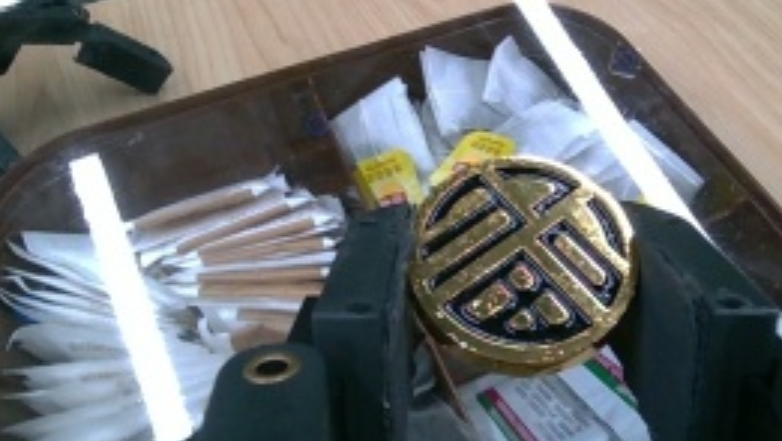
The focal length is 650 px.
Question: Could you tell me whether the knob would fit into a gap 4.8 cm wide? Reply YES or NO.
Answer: YES

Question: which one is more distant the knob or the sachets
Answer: the sachets

